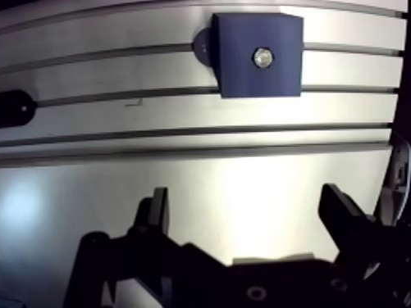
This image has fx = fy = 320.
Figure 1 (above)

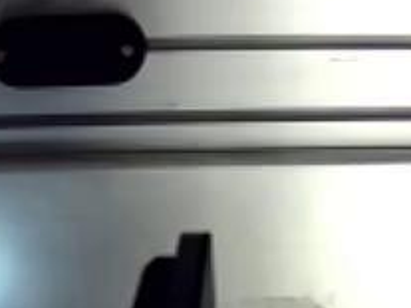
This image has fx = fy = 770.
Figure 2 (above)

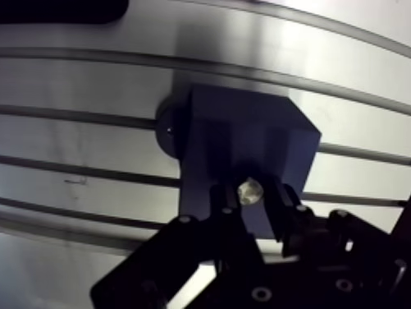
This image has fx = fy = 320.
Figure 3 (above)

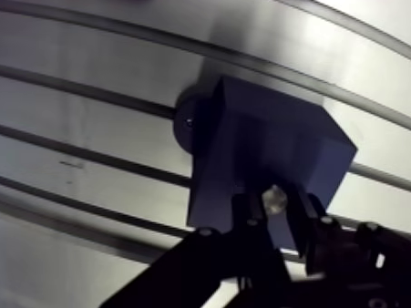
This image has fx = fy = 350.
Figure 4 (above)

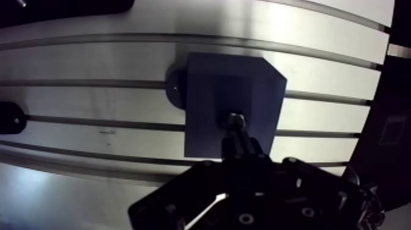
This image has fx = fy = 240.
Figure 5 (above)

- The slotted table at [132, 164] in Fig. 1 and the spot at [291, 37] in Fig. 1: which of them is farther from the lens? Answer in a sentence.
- The slotted table at [132, 164] in Fig. 1 sits farther back.
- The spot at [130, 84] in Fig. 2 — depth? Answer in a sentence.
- It's 0.492 meters away.
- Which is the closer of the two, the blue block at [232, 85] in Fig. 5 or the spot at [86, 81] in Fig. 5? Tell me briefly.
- Closer: the blue block at [232, 85] in Fig. 5
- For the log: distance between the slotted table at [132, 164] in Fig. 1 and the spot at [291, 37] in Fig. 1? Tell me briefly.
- Roughly 0.234 meters.
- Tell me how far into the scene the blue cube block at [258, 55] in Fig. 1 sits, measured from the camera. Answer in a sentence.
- It's about 0.259 meters away.
